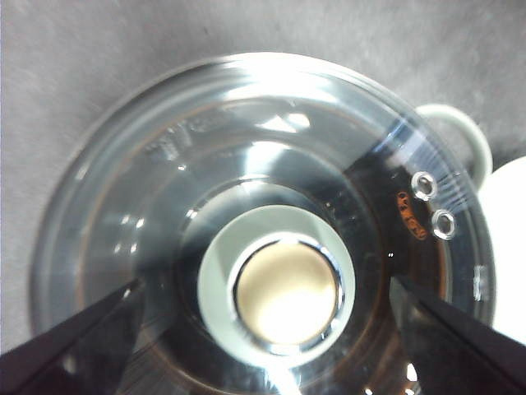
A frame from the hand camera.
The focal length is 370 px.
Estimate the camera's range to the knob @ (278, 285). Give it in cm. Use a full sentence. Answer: Along the camera's viewing axis, the knob @ (278, 285) is 14.2 centimeters out.
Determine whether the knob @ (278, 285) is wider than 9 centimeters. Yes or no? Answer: no
